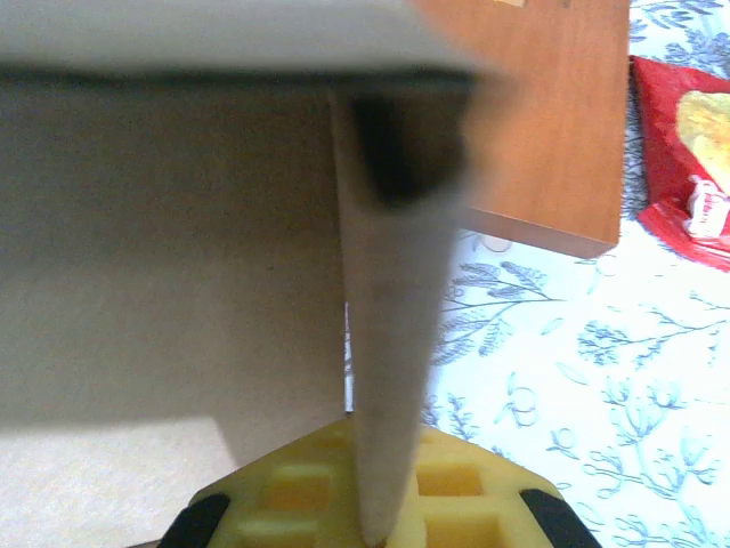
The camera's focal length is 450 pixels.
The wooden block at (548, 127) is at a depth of 17 cm.
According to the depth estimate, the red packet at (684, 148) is 17 cm from the camera.
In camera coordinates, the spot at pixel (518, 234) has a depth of 17 cm.
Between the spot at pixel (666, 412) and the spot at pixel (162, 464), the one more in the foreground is the spot at pixel (162, 464).
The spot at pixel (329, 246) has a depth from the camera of 13 cm.
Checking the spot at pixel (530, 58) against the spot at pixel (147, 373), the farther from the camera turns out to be the spot at pixel (530, 58).
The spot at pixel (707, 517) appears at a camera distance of 16 cm.
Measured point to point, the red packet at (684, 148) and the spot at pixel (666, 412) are 10 cm apart.
